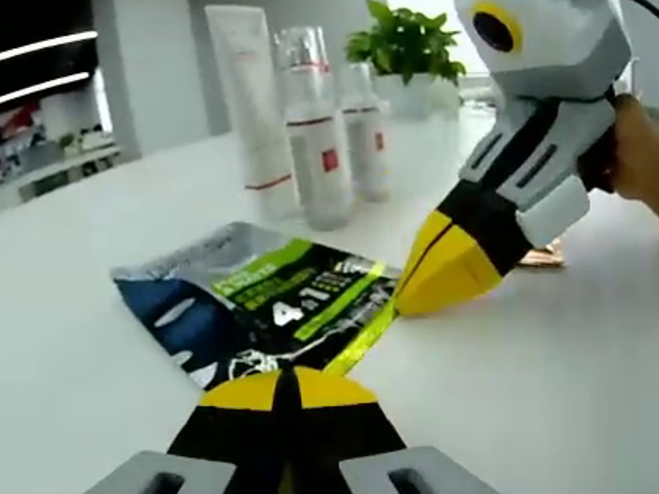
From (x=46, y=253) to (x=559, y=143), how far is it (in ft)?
1.435

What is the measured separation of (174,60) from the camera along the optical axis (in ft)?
7.453

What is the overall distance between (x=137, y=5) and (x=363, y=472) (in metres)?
3.088

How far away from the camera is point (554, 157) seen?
0.361 ft

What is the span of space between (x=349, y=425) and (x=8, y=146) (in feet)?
17.283

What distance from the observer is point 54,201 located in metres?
0.521

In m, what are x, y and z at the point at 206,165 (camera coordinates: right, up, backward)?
(-0.225, 0.150, -0.569)

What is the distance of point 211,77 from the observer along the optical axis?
10.620 feet

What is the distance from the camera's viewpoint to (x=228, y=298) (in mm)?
170

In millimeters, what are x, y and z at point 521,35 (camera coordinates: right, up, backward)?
(86, 85, -102)

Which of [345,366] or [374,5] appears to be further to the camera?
[374,5]

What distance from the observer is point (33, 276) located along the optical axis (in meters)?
0.217

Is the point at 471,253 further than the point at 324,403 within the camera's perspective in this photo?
Yes

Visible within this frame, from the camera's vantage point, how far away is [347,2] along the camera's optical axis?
6.835 ft

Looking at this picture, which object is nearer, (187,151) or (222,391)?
(222,391)

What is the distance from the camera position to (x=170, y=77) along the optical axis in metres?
2.287

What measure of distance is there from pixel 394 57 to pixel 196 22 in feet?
11.354
